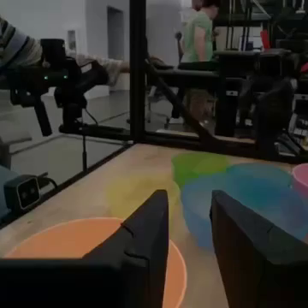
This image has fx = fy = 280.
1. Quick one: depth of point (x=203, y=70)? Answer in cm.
114.1 cm.
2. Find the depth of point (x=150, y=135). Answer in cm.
84.0 cm.
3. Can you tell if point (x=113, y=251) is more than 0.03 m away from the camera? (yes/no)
Yes.
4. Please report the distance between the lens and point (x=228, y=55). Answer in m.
1.002 m.
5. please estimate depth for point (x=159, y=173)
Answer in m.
0.610 m.
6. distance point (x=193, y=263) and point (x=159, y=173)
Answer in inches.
11.0 in.
